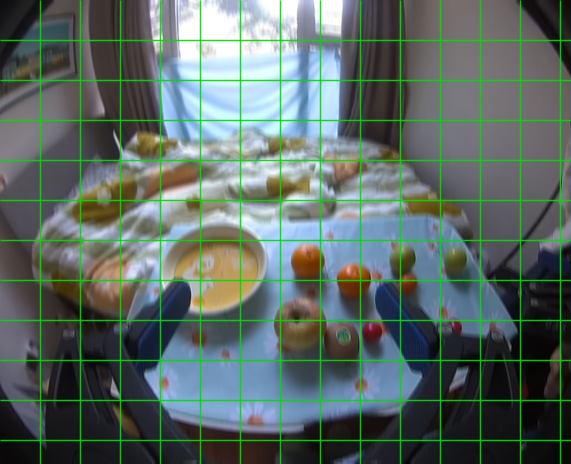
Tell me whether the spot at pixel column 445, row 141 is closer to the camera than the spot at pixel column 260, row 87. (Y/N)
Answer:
Y
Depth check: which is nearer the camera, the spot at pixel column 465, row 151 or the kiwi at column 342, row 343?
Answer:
The kiwi at column 342, row 343 is the nearer one.
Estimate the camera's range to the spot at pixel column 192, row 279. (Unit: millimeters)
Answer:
About 367 mm from the camera.
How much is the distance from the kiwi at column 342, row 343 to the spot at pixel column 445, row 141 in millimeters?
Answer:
Somewhere around 1134 mm.
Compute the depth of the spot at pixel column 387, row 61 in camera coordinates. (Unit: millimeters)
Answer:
I'd estimate 1058 mm.
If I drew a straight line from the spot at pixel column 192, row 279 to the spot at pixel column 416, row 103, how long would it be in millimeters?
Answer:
I get 1453 mm.
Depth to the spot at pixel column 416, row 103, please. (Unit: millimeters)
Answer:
Around 1047 mm.
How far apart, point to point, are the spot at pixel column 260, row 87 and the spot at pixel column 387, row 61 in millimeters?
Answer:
~896 mm
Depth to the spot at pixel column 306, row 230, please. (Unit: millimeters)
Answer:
Roughly 470 mm.
